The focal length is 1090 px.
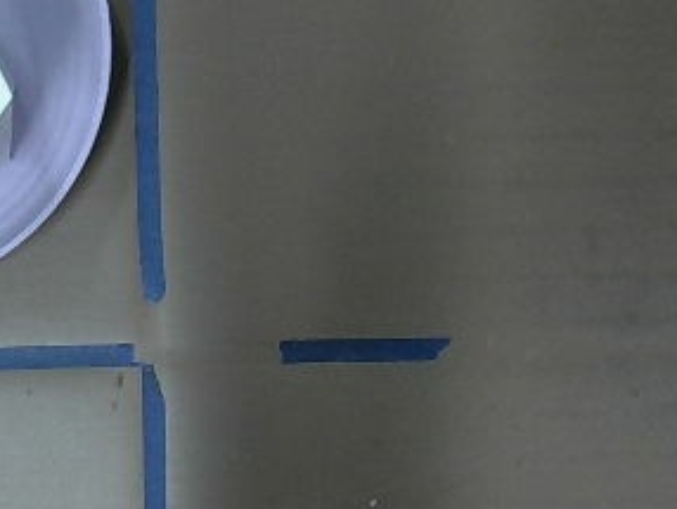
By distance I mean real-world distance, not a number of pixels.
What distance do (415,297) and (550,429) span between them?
8.5 centimetres

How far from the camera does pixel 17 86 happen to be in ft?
1.500

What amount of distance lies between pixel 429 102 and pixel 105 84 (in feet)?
0.455

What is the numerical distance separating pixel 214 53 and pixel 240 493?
191 millimetres

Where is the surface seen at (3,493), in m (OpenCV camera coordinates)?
(-0.147, 0.105, 0.463)

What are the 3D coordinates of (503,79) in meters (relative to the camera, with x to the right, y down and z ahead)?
(0.069, -0.074, 0.488)

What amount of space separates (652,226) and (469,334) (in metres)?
0.091

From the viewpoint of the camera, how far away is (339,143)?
0.479 meters

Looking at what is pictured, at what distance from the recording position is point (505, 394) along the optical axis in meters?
0.492

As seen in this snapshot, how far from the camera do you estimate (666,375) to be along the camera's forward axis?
50.1 centimetres

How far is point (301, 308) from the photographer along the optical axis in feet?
1.571

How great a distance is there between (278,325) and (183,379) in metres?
0.048

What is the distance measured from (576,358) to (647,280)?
0.148 ft

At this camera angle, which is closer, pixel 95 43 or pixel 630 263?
pixel 95 43

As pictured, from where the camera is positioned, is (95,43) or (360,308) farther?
(360,308)

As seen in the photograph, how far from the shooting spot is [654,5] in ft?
1.626

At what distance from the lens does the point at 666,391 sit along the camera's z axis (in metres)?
0.502

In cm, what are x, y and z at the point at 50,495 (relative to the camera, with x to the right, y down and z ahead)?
(-12.6, 10.6, 46.6)

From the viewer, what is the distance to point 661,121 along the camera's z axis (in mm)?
497

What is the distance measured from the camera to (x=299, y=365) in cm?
47.9
